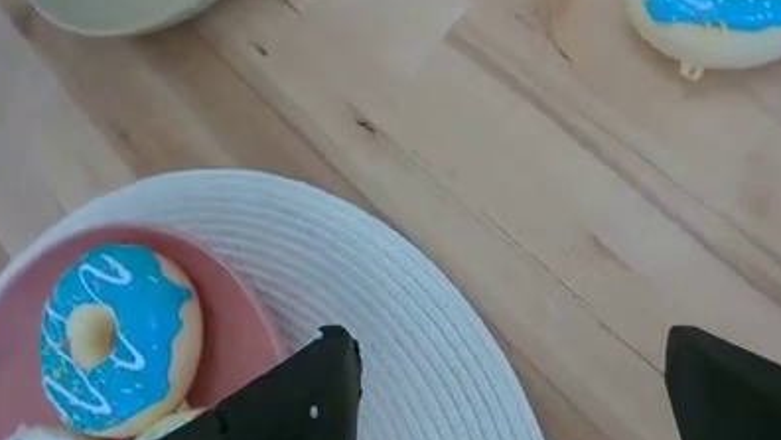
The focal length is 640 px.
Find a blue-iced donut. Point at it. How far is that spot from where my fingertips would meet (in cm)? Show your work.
Where the fingertips would meet: at (514, 352), depth ≈ 10.9 cm
Blue-iced donut: at (121, 326), depth ≈ 26.7 cm
Forward = object depth - fingertip depth = 26.7 - 10.9 = 15.8 cm
Right of the fingertips ≈ -14.9 cm
Down from the fingertips ≈ 1.6 cm
Distance = sqrt(forward^2 + right^2 + down^2) = sqrt(15.8^2 + (-14.9)^2 + 1.6^2) = 21.8 cm
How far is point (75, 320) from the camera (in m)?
0.281
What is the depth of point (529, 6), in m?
0.277
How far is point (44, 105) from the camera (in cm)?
36.8
